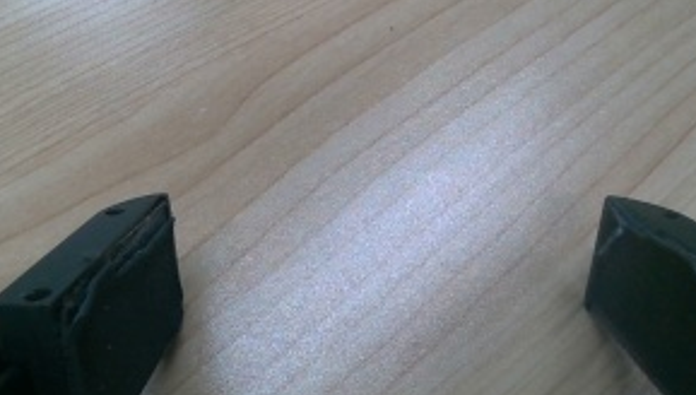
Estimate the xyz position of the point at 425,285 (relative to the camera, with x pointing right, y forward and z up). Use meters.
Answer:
(0.016, 0.106, -0.018)

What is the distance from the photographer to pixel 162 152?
0.119 meters

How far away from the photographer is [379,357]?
9.9cm

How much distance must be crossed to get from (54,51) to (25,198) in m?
0.041

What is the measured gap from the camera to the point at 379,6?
142 mm

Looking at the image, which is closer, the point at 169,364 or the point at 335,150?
the point at 169,364

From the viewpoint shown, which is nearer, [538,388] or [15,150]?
[538,388]

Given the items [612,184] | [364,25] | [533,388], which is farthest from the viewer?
[364,25]

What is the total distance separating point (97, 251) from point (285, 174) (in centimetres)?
5.8

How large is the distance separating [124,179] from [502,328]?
0.086m

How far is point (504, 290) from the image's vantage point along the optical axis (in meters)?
0.105

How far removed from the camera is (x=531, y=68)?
0.436ft

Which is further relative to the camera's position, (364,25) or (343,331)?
(364,25)

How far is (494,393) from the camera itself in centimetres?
9.6

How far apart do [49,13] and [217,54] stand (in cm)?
4.7

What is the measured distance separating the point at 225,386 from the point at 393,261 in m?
0.041

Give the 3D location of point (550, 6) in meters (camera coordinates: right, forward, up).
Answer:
(0.054, 0.143, 0.051)

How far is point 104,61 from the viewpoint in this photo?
131mm

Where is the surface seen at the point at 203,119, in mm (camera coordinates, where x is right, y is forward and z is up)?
(-34, 124, 18)

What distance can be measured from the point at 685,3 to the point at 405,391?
5.11 inches

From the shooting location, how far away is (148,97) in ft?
0.415

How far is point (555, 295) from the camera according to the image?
0.345ft

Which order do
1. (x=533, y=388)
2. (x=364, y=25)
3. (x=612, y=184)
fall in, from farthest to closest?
(x=364, y=25), (x=612, y=184), (x=533, y=388)
